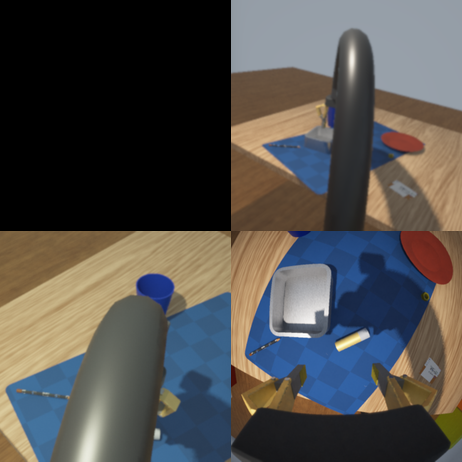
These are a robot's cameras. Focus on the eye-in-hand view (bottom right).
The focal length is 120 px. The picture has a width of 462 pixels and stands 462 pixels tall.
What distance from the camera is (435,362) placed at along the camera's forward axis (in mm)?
273

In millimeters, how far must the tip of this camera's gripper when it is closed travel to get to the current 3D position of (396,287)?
220

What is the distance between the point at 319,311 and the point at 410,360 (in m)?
0.25

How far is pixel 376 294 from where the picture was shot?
8.96 inches

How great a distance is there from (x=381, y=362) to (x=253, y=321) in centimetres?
33.5

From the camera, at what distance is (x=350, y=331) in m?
0.24

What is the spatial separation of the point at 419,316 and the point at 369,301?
132 mm

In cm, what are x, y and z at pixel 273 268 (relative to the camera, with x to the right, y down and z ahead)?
(-17.3, -19.0, 19.9)

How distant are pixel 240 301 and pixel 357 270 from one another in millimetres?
320

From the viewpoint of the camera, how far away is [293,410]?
128.4cm

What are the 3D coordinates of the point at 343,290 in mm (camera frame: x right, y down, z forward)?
(-4, -116, 223)

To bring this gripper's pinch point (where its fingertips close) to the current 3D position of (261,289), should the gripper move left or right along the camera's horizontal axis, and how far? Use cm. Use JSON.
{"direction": "left", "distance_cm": 20.0}

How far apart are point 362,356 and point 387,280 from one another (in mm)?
181

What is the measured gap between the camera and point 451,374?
11.40 inches

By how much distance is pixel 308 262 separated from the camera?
0.20 meters

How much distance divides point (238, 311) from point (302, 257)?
0.23 meters

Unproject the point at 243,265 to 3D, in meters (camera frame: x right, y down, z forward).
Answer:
(-0.292, -0.238, 0.183)

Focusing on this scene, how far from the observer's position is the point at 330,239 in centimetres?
19.0

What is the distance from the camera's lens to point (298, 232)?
0.529 ft

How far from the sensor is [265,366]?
25.7 centimetres

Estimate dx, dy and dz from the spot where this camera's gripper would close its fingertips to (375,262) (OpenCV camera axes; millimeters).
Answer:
(77, -215, 71)
